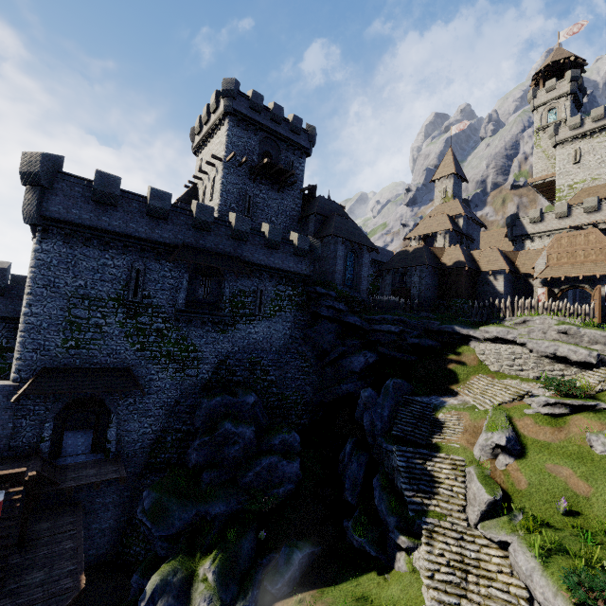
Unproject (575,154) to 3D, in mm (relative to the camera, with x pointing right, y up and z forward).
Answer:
(41440, 22558, 46125)

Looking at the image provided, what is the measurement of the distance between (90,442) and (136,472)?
13.5ft

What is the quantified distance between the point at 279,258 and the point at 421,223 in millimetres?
27391

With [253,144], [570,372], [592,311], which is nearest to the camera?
[570,372]

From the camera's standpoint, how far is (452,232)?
132 feet

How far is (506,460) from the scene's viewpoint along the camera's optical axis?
1678 centimetres

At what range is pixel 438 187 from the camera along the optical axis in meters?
48.4

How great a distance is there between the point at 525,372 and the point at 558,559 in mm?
15756

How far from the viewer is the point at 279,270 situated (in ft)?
86.8

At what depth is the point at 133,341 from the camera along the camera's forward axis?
19938mm

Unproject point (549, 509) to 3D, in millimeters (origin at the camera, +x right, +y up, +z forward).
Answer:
(11518, -9661, 14148)

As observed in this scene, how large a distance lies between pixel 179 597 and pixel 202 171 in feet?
111

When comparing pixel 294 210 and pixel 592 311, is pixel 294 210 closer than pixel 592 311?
No

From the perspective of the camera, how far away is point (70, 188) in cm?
1773

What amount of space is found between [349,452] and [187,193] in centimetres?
3093

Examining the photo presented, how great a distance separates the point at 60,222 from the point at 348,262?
24127 mm

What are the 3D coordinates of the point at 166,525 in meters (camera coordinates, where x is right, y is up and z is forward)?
(-7.36, -11.94, 16.30)

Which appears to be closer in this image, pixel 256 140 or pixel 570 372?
pixel 570 372

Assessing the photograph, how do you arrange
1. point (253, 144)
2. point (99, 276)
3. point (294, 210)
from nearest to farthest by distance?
point (99, 276) < point (253, 144) < point (294, 210)

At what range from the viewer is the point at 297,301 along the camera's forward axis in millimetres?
27969

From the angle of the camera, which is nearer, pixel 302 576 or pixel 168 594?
pixel 168 594

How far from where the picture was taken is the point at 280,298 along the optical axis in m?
26.9

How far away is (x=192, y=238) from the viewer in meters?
21.9
